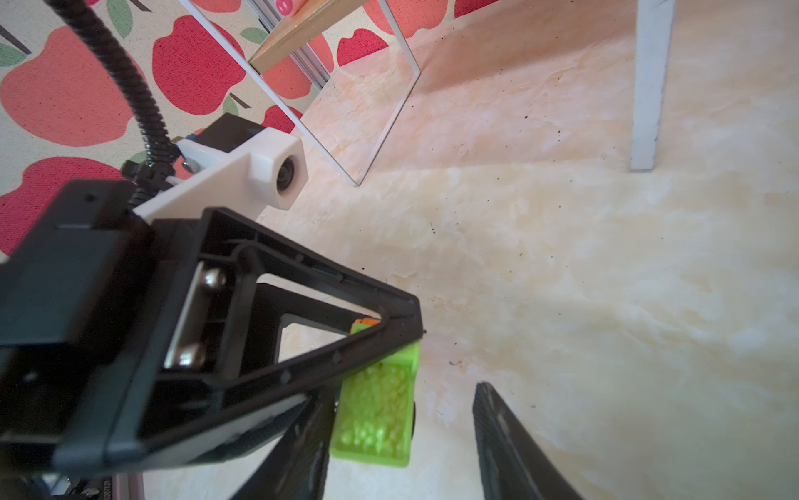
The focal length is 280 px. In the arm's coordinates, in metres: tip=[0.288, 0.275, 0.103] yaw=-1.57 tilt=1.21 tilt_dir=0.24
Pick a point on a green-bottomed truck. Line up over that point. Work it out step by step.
Green-bottomed truck: pixel (374, 415)
Spot straight below the gripper: (489, 434)
Offset right in the picture: about -0.008 m
Offset up in the picture: about -0.004 m
Picture right, in the arm's axes = (cos(yaw), sin(yaw)) = (cos(-1.57), sin(-1.57)) = (0.001, -1.000)
Picture up, in the arm's axes = (-sin(yaw), cos(yaw)) = (1.000, 0.001)
Move = offset right * picture right + offset up * picture up = -0.008 * (0.001, -1.000) + (-0.004) * (1.000, 0.001) = (-0.004, 0.008) m
Goal = tip + move = (0.288, 0.275) + (-0.004, 0.008) = (0.284, 0.283) m
Length of the move = sqrt((-0.004)^2 + 0.008^2) = 0.009 m
Already lined up (within 0.02 m)? 0.009 < 0.02, so yes
